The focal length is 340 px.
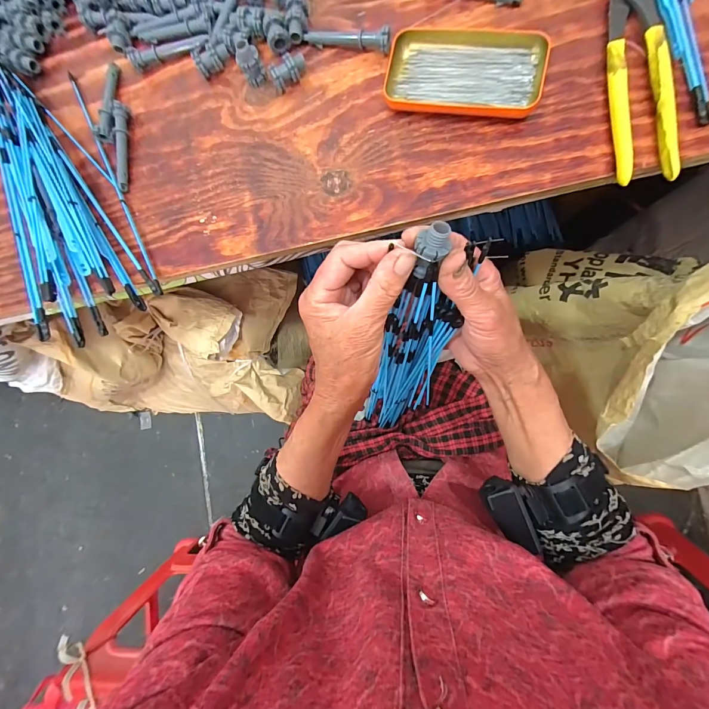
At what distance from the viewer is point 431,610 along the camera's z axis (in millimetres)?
213

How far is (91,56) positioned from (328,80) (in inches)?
12.54

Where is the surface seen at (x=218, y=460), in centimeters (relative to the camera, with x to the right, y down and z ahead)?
(-47.5, 36.9, 117.6)

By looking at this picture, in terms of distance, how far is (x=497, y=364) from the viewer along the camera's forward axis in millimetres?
281

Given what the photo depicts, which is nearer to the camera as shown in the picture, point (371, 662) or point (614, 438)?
point (371, 662)

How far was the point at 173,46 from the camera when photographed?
38.7cm

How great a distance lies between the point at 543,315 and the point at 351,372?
0.56 meters

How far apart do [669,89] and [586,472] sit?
0.34 meters

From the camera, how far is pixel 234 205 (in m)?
0.37

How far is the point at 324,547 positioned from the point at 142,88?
1.814 ft

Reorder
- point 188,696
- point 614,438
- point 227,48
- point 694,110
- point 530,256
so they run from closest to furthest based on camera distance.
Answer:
point 188,696 → point 694,110 → point 227,48 → point 614,438 → point 530,256

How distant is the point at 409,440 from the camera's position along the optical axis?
475 mm

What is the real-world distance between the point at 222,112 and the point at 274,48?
3.44 inches

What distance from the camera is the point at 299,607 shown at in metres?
0.24

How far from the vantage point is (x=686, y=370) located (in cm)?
50.5

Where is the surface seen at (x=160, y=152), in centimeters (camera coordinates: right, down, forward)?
(-22.4, -23.3, 38.9)

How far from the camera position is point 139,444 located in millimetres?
1258

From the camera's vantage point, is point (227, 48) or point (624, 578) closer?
point (624, 578)

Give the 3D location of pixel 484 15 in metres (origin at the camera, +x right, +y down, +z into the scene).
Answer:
(0.132, -0.344, 0.342)

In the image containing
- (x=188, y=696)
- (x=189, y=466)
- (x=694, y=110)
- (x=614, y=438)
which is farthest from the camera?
(x=189, y=466)

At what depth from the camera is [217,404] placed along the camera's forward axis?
0.95 m

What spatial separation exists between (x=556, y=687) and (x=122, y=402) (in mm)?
1258
